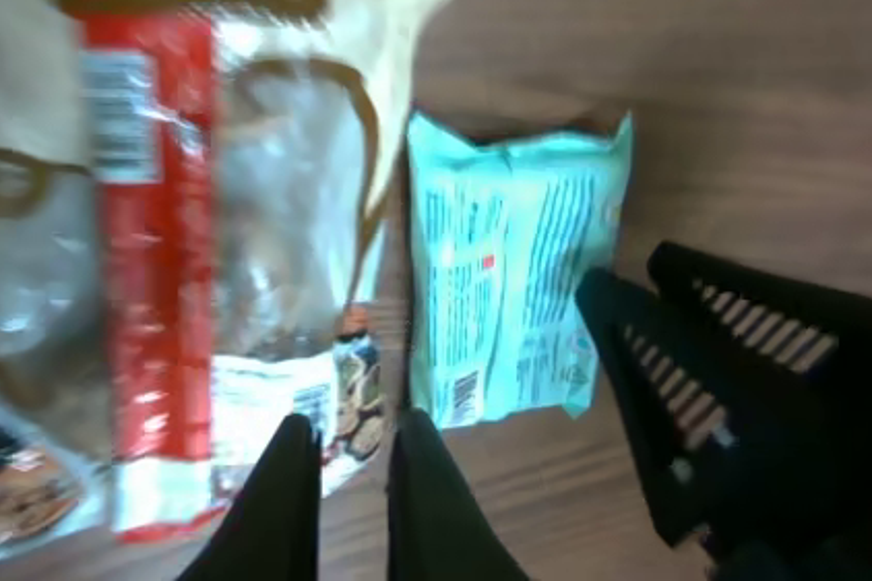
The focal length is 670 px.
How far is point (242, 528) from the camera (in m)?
0.063
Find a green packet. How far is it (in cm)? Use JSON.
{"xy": [515, 199], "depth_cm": 21.4}
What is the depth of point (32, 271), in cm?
18.9
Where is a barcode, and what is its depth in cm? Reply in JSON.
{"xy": [120, 71], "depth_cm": 16.3}
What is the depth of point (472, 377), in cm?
24.5
